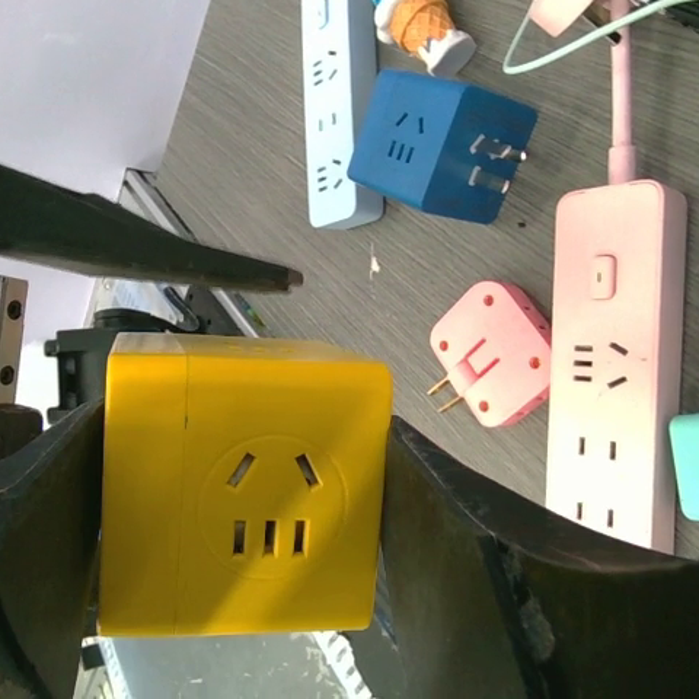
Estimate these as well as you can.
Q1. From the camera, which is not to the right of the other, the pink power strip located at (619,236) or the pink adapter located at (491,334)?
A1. the pink adapter

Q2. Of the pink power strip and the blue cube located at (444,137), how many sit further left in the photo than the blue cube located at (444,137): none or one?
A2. none

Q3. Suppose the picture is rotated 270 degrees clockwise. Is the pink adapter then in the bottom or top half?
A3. top

